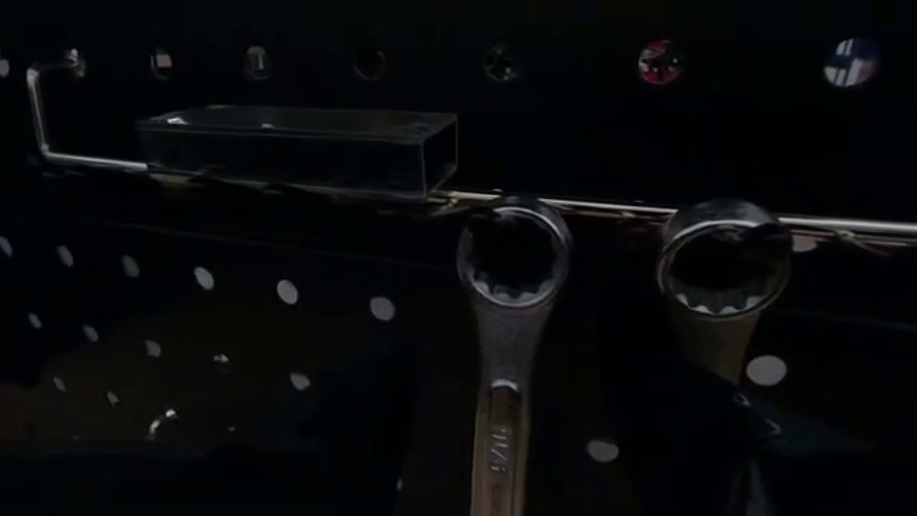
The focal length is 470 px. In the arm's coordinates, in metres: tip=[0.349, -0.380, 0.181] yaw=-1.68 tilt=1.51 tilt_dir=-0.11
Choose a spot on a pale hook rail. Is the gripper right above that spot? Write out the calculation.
Pale hook rail: at (602, 209)
Going straight down, the gripper lands at: (507, 338)
Gap right in the picture ≈ 0.018 m
Gap up in the picture ≈ -0.005 m (measured parallel to the ground, though from here the point appears above the landing spot)
Picture right, in the arm's axes = (cos(yaw), sin(yaw)) = (cos(-1.68), sin(-1.68)) = (-0.109, -0.994)
Picture up, in the arm's axes = (-sin(yaw), cos(yaw)) = (0.994, -0.109)
Move = gap right * picture right + gap up * picture up = 0.018 * (-0.109, -0.994) + (-0.005) * (0.994, -0.109) = (-0.007, -0.017) m
Goal = tip + move = (0.349, -0.380) + (-0.007, -0.017) = (0.342, -0.397) m
Length of the move = sqrt((-0.007)^2 + (-0.017)^2) = 0.018 m
Lined up (within 0.02 m)? 0.018 < 0.02, so yes
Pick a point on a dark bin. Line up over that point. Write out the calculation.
Dark bin: at (294, 144)
Going straight down, the gripper lands at: (507, 338)
Gap right in the picture ≈ -0.042 m
Gap up in the picture ≈ 0.001 m
Picture right, in the arm's axes = (cos(yaw), sin(yaw)) = (cos(-1.68), sin(-1.68)) = (-0.109, -0.994)
Picture up, in the arm's axes = (-sin(yaw), cos(yaw)) = (0.994, -0.109)
Move = gap right * picture right + gap up * picture up = -0.042 * (-0.109, -0.994) + 0.001 * (0.994, -0.109) = (0.006, 0.042) m
Goal = tip + move = (0.349, -0.380) + (0.006, 0.042) = (0.355, -0.338) m
Length of the move = sqrt(0.006^2 + 0.042^2) = 0.042 m
Lined up before the move (within 0.02 m)? 0.042 >= 0.02, so no
